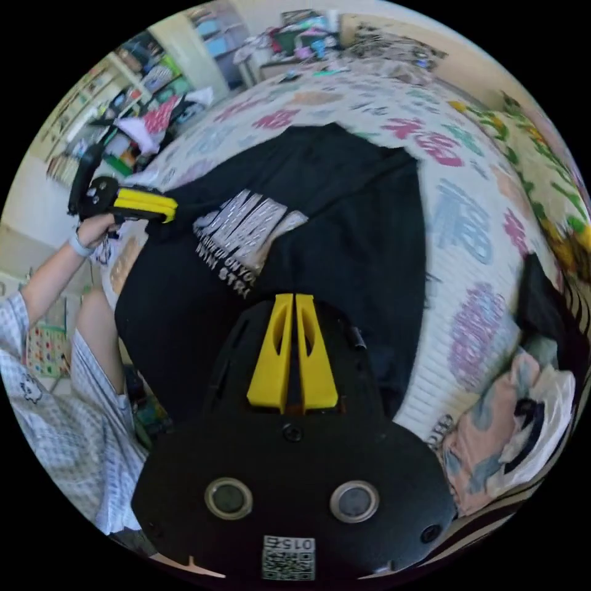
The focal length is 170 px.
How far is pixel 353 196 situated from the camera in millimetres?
220

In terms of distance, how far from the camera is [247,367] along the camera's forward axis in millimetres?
70

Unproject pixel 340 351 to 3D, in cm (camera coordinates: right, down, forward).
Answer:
(2.1, 2.4, 7.7)

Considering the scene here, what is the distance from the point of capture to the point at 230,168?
27.6 cm

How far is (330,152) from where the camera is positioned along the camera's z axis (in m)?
0.239

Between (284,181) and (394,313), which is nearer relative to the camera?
(394,313)

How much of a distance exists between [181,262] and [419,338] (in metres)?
0.398

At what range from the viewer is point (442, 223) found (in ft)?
0.633

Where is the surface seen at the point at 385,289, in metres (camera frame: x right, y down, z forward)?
(0.111, -0.014, 0.195)

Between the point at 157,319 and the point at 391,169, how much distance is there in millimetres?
495

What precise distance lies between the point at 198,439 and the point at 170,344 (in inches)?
11.24

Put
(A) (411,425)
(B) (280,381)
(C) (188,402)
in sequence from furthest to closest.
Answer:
(C) (188,402)
(A) (411,425)
(B) (280,381)

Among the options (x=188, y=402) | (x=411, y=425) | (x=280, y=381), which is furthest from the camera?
(x=188, y=402)

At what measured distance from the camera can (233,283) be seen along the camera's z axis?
240mm

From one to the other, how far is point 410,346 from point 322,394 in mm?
184

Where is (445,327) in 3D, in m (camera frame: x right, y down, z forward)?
(0.201, 0.035, 0.178)

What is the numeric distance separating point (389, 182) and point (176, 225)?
394mm

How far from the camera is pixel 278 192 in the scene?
24.6 cm

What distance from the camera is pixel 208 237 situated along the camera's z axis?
26.6 centimetres

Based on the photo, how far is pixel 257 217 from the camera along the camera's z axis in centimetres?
24.8

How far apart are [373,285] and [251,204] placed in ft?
0.747

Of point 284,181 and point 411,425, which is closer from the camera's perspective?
point 411,425
